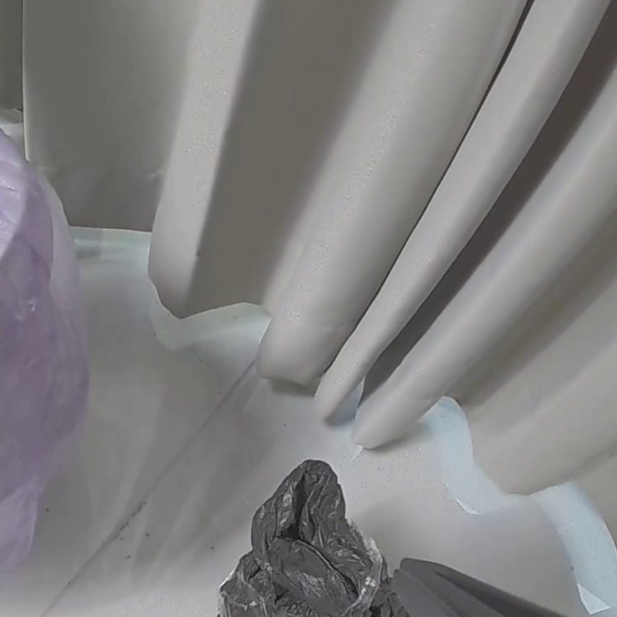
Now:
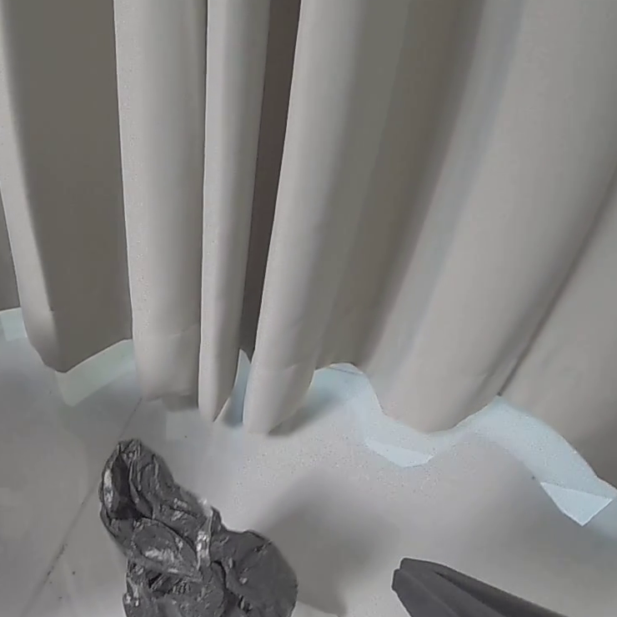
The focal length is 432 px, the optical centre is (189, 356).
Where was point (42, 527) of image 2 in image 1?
[125, 478]
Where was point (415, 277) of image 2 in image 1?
[561, 352]
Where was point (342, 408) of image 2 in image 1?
[431, 439]
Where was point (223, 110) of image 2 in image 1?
[500, 140]
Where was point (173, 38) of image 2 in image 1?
[478, 42]
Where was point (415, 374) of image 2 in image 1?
[522, 441]
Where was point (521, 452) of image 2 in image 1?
[571, 539]
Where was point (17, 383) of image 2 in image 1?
[119, 312]
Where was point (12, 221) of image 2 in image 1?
[186, 149]
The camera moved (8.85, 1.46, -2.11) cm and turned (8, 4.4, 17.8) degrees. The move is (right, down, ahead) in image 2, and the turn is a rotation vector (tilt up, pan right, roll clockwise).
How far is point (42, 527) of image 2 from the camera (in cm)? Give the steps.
In image 1: (125, 478)
Lens distortion: too large to triangulate
Estimated depth ≈ 34.5 cm
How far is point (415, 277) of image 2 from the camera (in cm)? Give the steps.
In image 1: (561, 352)
Lens distortion: too large to triangulate
Estimated depth ≈ 34.8 cm
